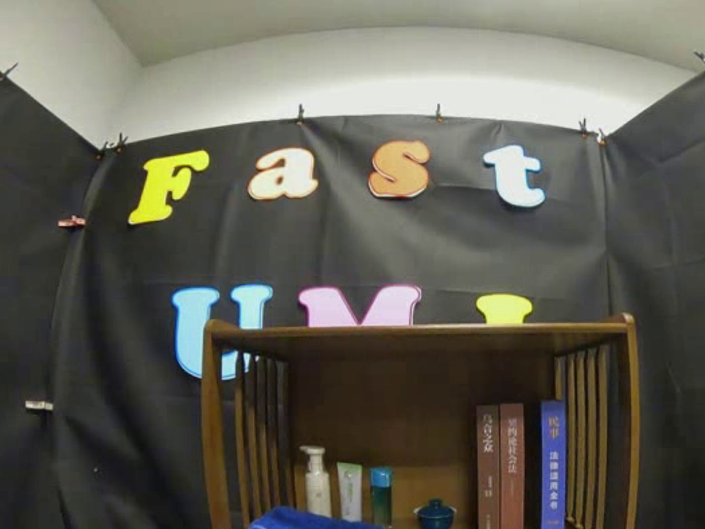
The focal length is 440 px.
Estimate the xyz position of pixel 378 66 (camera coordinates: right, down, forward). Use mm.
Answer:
(60, -983, 1711)

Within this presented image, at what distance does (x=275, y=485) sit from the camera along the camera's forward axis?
0.683 meters

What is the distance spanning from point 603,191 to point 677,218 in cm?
36.2

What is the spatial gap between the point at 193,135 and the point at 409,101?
82.6cm

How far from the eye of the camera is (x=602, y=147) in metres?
1.443

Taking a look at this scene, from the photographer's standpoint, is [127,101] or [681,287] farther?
[127,101]

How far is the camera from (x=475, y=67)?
168.0cm

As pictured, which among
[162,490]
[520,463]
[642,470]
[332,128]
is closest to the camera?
[520,463]

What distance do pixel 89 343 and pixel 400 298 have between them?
1.025m

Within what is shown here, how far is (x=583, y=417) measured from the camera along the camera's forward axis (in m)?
0.584

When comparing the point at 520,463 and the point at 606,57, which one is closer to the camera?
the point at 520,463

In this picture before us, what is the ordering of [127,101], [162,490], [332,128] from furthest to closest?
[127,101] > [332,128] > [162,490]

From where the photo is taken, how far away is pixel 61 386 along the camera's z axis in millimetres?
1187

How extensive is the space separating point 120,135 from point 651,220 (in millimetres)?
2038

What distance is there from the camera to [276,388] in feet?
2.508

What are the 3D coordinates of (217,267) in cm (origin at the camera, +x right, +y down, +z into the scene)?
(-41.6, -0.8, 132.5)

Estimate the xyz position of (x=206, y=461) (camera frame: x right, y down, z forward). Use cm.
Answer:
(-19.7, 26.6, 48.4)

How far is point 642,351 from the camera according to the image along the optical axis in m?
1.011

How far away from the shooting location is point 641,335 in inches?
40.77

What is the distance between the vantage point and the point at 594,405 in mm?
560

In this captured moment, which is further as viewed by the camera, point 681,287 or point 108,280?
point 108,280

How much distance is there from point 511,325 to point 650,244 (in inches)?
36.16

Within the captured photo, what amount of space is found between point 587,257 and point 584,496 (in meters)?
0.903
